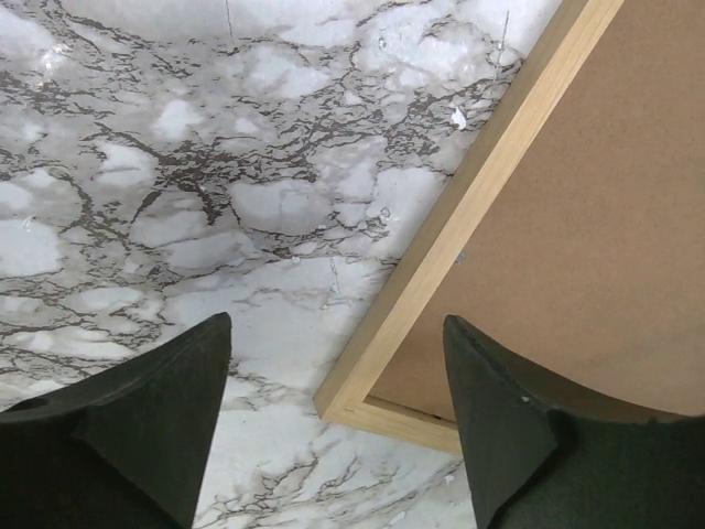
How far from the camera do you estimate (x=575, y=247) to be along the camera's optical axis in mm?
226

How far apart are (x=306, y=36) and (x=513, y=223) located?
124 millimetres

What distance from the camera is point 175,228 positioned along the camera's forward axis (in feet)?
0.534

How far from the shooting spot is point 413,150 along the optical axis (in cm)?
18.2

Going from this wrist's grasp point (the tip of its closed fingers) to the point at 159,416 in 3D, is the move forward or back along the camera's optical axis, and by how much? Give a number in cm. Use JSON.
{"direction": "back", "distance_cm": 5.6}

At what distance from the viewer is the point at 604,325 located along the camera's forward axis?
0.852 ft

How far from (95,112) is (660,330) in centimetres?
33.2

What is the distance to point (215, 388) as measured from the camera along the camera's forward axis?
0.430 feet

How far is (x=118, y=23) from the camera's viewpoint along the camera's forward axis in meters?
0.133

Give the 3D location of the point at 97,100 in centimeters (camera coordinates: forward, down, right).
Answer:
(13.9, -5.5, -8.4)

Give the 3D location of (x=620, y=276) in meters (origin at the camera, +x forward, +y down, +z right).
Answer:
(0.247, 0.004, 0.152)

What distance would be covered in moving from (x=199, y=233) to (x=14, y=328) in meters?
0.075

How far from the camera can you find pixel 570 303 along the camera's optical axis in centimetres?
24.2

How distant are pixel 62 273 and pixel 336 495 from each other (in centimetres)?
18.7

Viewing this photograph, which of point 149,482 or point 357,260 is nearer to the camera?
point 149,482

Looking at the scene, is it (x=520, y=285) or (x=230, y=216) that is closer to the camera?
(x=230, y=216)

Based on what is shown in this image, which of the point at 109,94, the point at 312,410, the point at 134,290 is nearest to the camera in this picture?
the point at 109,94

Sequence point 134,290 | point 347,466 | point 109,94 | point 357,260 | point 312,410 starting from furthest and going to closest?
point 347,466 → point 312,410 → point 357,260 → point 134,290 → point 109,94

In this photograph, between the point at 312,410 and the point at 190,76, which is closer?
the point at 190,76

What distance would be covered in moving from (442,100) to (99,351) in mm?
172

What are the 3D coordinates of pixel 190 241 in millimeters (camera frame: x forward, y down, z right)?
(166, -11, -64)

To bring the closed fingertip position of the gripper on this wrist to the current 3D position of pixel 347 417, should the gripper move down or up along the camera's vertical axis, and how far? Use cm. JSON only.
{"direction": "down", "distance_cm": 5.3}

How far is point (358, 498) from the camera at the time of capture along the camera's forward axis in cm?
25.8

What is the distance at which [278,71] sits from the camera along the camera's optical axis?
153 mm

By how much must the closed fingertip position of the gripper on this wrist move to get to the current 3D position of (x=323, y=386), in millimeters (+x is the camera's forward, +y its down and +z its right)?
(64, 39, -10)

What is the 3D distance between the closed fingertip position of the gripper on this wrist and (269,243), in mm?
50

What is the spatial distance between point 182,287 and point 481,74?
0.151m
